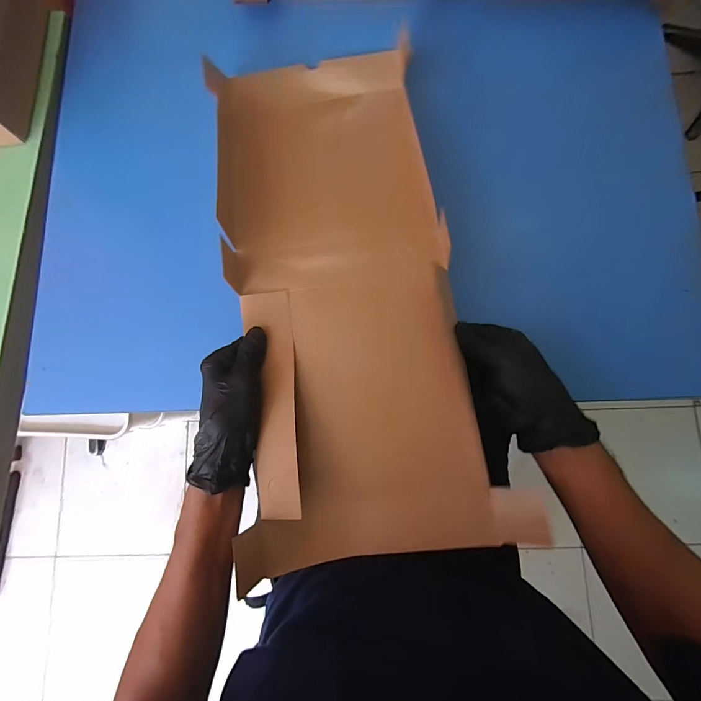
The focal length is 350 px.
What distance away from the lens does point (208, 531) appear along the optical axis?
0.31 metres

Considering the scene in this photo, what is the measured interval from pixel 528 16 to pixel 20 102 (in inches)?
26.57

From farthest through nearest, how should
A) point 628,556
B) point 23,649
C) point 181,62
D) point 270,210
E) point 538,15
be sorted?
1. point 23,649
2. point 181,62
3. point 538,15
4. point 270,210
5. point 628,556

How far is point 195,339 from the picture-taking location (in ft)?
2.32

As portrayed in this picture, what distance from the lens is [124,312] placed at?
57.6cm

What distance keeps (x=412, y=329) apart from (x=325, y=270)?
4.49 inches

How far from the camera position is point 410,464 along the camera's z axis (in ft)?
1.11

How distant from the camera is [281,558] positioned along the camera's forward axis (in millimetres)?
317

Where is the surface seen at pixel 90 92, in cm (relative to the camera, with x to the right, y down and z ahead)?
(-37.2, -36.8, 49.3)

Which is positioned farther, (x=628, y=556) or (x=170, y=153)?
(x=170, y=153)

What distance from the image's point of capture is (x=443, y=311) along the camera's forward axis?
0.35m

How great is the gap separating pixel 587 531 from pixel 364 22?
683 mm

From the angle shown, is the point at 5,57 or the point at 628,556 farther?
the point at 5,57

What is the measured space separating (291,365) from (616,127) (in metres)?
0.53

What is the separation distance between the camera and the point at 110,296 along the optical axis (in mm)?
549

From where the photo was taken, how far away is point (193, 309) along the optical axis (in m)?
0.70

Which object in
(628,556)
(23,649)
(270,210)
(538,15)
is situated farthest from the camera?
(23,649)

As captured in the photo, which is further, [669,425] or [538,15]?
[669,425]

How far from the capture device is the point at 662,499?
3.858ft

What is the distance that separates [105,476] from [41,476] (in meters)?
0.19

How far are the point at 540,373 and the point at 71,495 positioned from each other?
140.5 cm

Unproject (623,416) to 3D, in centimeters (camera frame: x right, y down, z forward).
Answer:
(97.5, 23.6, 123.3)

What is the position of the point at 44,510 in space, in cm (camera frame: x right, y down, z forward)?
(-97.9, 51.2, 110.7)
